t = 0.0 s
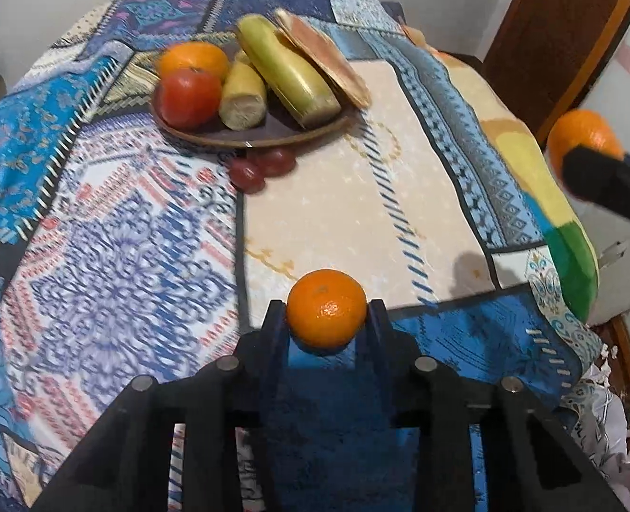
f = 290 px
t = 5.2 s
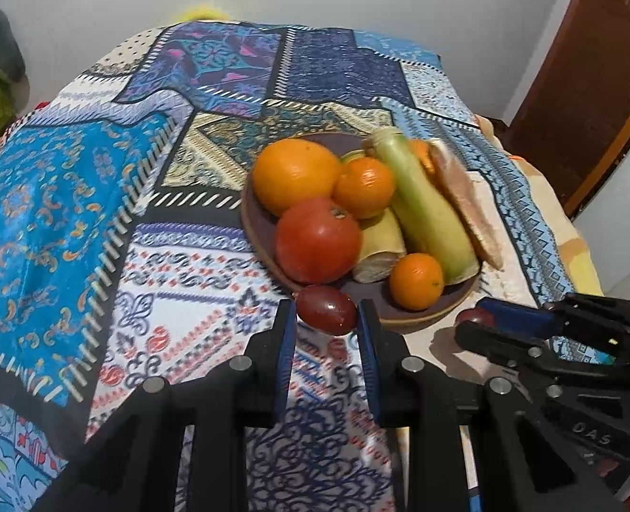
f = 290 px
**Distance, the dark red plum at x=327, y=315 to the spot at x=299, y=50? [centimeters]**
46.5

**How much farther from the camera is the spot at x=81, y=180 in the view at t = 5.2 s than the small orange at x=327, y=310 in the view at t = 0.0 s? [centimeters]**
6.8

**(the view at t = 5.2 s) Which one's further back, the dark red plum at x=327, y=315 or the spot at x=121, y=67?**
spot at x=121, y=67

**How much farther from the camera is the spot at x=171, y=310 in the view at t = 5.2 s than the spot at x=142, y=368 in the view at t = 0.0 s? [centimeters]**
3.6

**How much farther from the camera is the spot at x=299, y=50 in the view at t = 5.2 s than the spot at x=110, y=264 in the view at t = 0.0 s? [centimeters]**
25.3

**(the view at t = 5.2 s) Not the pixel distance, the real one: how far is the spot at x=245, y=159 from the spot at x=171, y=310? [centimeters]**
14.7

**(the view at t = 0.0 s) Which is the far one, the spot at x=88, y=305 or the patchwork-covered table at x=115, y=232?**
patchwork-covered table at x=115, y=232

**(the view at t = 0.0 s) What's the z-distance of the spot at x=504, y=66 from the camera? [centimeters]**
137.3

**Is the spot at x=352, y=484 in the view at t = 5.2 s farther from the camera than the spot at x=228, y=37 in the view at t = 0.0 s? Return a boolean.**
False

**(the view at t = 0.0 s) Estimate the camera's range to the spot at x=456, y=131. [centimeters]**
25.2

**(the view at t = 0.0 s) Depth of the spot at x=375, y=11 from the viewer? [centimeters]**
37.5

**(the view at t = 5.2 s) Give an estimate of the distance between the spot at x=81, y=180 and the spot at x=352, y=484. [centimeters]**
27.9

